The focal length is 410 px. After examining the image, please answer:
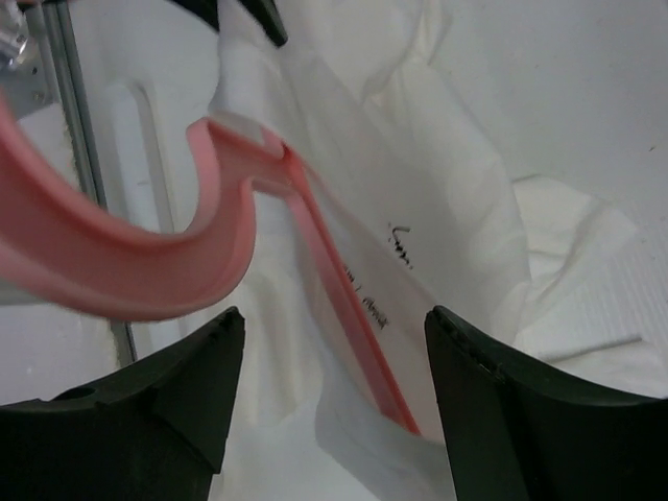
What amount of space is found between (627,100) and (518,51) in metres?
0.084

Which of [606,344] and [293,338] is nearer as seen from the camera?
[606,344]

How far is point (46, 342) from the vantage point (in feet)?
1.295

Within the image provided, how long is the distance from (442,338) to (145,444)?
0.282 feet

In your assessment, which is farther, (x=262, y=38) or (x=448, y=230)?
(x=448, y=230)

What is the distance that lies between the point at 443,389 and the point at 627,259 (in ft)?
0.758

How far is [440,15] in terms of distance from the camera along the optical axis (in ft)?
1.054

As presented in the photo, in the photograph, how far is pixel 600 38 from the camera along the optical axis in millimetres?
294

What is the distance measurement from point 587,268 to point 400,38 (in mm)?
213

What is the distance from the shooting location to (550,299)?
287mm

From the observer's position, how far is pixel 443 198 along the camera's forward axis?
11.71 inches

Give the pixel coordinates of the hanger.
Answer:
(225, 235)

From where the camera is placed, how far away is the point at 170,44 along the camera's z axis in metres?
0.384

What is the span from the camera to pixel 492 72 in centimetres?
31.1

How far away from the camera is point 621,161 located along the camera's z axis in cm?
28.8

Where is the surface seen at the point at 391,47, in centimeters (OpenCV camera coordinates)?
(4.2, -15.4, 30.2)

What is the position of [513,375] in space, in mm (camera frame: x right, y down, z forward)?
(37, 25, 86)

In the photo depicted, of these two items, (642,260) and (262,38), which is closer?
(262,38)
